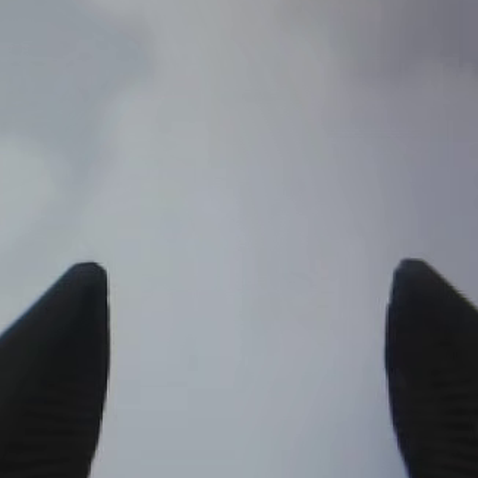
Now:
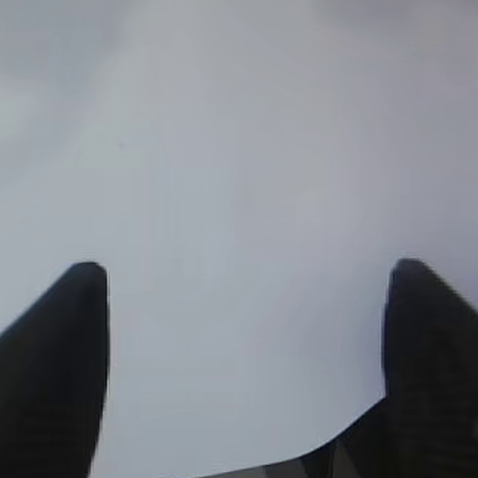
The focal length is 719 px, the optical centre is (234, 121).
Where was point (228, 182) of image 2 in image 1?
[246, 308]
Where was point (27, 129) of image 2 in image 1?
[53, 259]
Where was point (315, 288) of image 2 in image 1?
[335, 415]
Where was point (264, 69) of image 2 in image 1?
[280, 197]
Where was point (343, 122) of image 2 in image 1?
[357, 247]
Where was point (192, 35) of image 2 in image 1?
[211, 167]
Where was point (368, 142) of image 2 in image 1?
[382, 267]
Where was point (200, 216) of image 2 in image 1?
[219, 342]
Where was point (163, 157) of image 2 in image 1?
[183, 284]
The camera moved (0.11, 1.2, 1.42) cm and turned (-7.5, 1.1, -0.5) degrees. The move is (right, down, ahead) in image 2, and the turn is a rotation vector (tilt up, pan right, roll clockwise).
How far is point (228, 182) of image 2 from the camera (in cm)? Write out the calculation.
In image 1: (246, 308)
Lens distortion: small
Without the rotation = (246, 308) rotated by (7.5, -1.1, 0.5) degrees = (231, 210)
Disparity in y = 210 − 182 = 28 px
Pixels from centre = 210 − 121 = 89 px
Depth = (focal length × move down − pixels from centre × move ahead) ÷ disparity = (719 × 1.2 − 89 × 1.42) ÷ 28 = (862.8 − 126.38) ÷ 28 = 736.42 ÷ 28 = 26.3 cm
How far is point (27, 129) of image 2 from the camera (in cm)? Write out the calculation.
In image 1: (53, 259)
Lens distortion: small
Without the rotation = (53, 259) rotated by (7.5, -1.1, 0.5) degrees = (41, 162)
Disparity in y = 162 − 129 = 33 px
Pixels from centre = 162 − 121 = 41 px
Depth = (focal length × move down − pixels from centre × move ahead) ÷ disparity = (719 × 1.2 − 41 × 1.42) ÷ 33 = (862.8 − 58.22) ÷ 33 = 804.58 ÷ 33 = 24.4 cm
